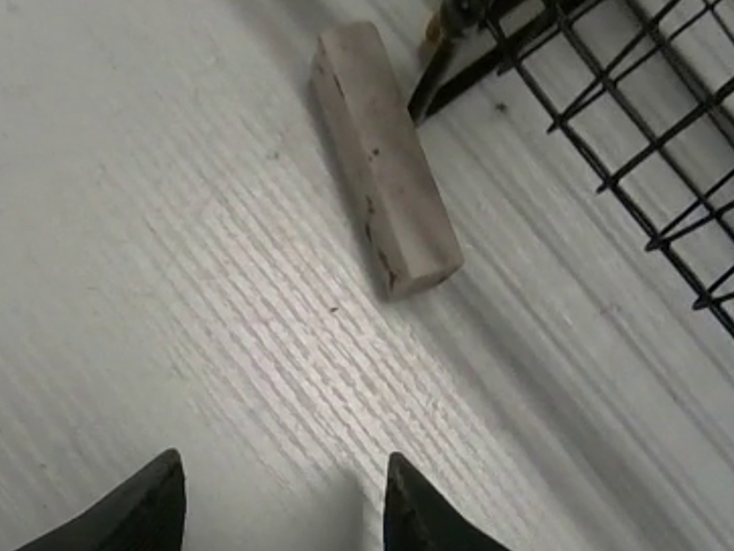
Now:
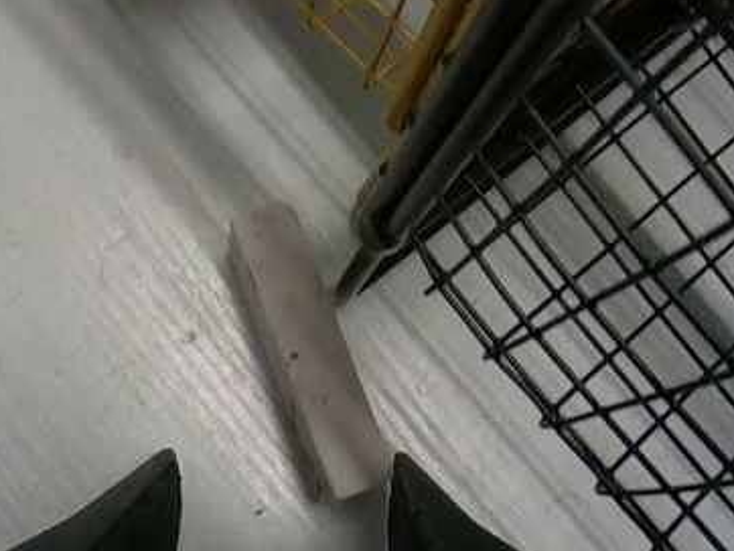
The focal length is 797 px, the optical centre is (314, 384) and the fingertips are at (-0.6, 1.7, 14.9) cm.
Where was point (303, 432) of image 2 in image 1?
[379, 228]
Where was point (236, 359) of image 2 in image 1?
[314, 176]
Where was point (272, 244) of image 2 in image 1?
[356, 55]
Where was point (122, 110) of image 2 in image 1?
out of view
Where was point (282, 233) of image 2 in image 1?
[365, 47]
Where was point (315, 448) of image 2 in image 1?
[392, 235]
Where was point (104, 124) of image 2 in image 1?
out of view
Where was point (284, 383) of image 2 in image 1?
[362, 184]
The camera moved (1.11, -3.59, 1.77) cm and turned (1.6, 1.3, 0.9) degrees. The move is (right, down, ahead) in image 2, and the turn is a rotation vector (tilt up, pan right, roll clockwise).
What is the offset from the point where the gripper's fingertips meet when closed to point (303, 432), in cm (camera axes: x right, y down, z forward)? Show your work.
In image 1: (379, 228)
Lens distortion: small
Corrected for the turn = (379, 228) rotated by (-1.6, -1.3, -0.9) degrees = (358, 250)
Parallax in y = 250 - 432 = -182 px
Pixels from centre = 250 - 384 = -134 px
Depth = (focal length × move down - pixels from centre × move ahead) / parallax = (797 × (-3.59) - (-134) × 1.77) / (-182) = (-2861.23 - (-237.18)) / (-182) = -2624.05 / (-182) = 14.4 cm
Right of the camera = (x - centre x) × depth / focal length = (303 - 314) × 14.4 / 797 = -0.2 cm
Down from the camera = (y - centre y) × depth / focal length = (432 - 384) × 14.4 / 797 = 0.9 cm
From the fingertips = (right, down, depth) - fingertips = (-0.2, 0.9, 14.4) - (-0.6, 1.7, 14.9) = (0.4, -0.8, -0.5) cm
Is that point where the fingertips would close? yes
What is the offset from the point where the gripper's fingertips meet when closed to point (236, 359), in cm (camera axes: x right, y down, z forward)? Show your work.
In image 1: (314, 176)
Lens distortion: small
Corrected for the turn = (314, 176) rotated by (-1.6, -1.3, -0.9) degrees = (293, 200)
Parallax in y = 200 - 359 = -159 px
Pixels from centre = 200 - 384 = -184 px
Depth = (focal length × move down - pixels from centre × move ahead) / parallax = (797 × (-3.59) - (-184) × 1.77) / (-159) = (-2861.23 - (-325.68)) / (-159) = -2535.55 / (-159) = 15.9 cm
Right of the camera = (x - centre x) × depth / focal length = (236 - 314) × 15.9 / 797 = -1.6 cm
Down from the camera = (y - centre y) × depth / focal length = (359 - 384) × 15.9 / 797 = -0.5 cm
From the fingertips = (right, down, depth) - fingertips = (-1.6, -0.5, 15.9) - (-0.6, 1.7, 14.9) = (-1.0, -2.2, 1.0) cm
Is that point where the fingertips would close? no
